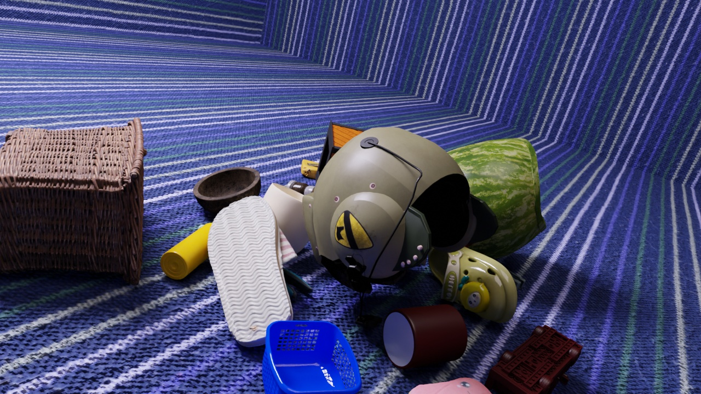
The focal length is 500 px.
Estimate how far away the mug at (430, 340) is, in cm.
66.2
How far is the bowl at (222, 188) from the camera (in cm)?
91.5
